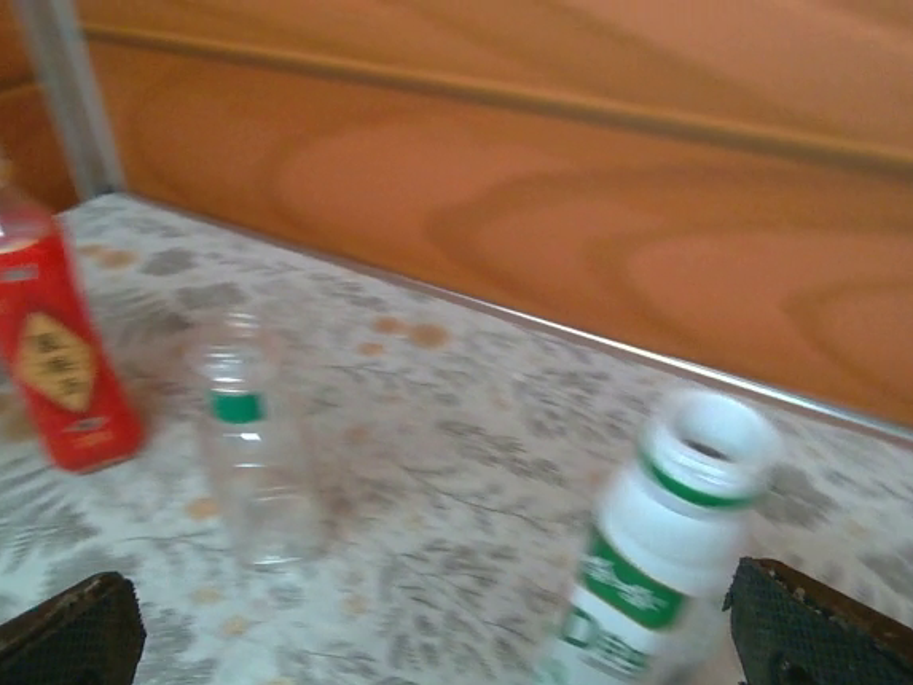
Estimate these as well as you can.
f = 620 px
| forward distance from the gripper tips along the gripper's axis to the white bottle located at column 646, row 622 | 0.086 m |
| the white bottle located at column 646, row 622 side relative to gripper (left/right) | Right |
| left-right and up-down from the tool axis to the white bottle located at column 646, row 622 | 0.076 m to the right; 0.100 m down |
